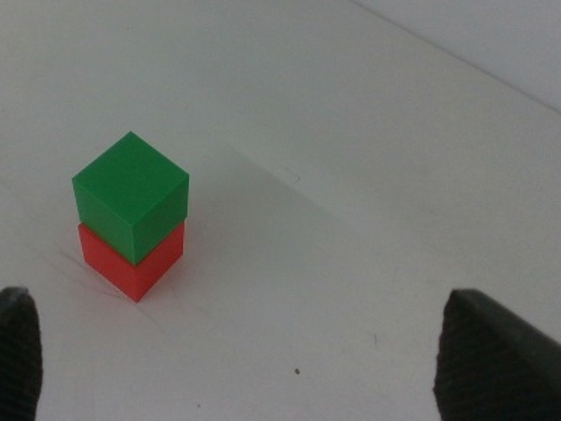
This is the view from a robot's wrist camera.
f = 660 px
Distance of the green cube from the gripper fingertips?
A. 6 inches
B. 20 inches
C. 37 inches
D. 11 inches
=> D
